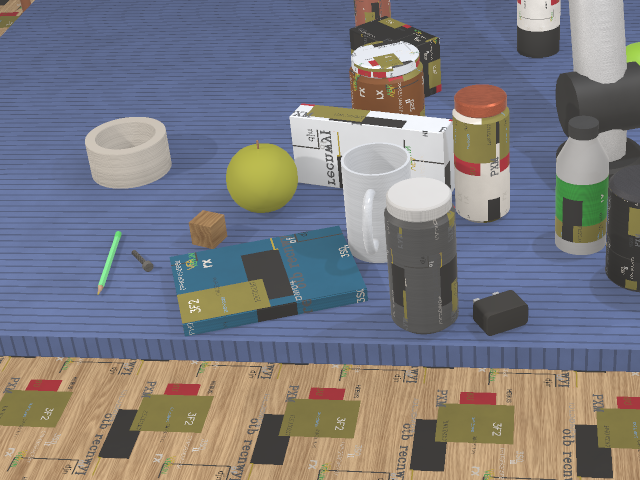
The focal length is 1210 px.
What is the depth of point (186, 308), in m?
1.23
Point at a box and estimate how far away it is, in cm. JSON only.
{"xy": [357, 127], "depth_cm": 138.4}
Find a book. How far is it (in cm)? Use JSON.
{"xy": [266, 280], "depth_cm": 125.8}
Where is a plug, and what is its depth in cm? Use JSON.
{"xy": [500, 312], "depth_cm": 115.8}
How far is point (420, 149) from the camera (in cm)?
136.6
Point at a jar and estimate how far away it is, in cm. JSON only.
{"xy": [421, 255], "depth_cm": 112.5}
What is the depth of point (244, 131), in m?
1.59
